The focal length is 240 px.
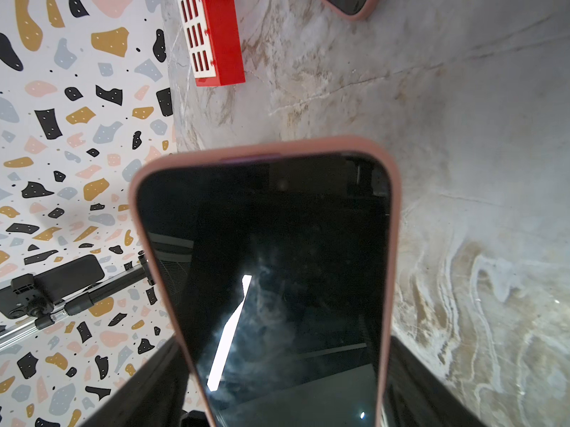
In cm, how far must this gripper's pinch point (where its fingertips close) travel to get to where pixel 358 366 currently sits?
2.7

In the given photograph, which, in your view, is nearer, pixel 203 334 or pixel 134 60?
pixel 203 334

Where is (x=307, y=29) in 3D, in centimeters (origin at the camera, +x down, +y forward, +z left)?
(-13.3, 18.4, -1.7)

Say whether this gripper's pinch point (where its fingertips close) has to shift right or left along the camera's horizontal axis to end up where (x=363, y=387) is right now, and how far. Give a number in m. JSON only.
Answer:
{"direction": "right", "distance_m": 0.028}

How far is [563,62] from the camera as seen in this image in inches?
3.87

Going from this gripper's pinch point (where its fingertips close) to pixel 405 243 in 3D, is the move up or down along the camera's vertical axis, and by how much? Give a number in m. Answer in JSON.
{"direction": "up", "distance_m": 0.028}

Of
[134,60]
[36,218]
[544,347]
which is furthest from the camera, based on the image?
[36,218]

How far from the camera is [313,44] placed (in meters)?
0.18

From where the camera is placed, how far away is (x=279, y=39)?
0.683 ft

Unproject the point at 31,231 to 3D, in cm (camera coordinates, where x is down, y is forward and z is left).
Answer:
(3.4, 50.3, 53.3)

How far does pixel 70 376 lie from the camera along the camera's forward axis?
2.102ft

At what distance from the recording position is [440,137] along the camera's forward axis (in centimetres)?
14.2

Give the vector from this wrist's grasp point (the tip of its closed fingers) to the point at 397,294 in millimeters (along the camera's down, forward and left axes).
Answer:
(16, 116, -99)

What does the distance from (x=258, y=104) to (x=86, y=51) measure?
0.32 meters

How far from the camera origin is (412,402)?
0.240 feet

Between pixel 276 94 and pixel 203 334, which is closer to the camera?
pixel 203 334

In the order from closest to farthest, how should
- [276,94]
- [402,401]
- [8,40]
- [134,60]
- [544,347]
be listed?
[402,401] → [544,347] → [276,94] → [8,40] → [134,60]

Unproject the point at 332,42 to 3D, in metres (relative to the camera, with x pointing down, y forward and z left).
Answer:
(-0.115, 0.172, -0.035)

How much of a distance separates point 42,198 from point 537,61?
69.7cm

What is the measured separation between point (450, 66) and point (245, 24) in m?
0.19

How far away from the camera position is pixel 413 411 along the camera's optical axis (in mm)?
74

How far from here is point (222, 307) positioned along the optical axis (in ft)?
0.28

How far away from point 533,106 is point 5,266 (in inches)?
33.05

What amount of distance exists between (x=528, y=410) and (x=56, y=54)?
24.96 inches

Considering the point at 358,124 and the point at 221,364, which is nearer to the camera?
the point at 221,364

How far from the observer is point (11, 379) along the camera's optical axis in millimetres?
607

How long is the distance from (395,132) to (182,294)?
0.511 ft
